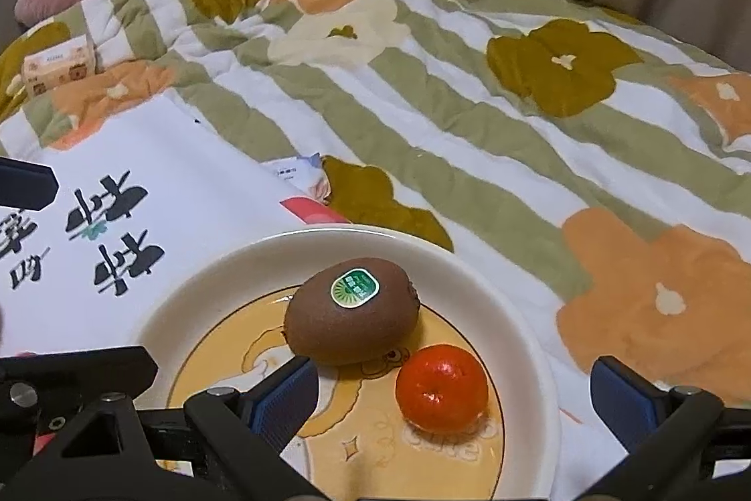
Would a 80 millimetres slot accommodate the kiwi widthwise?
Yes.
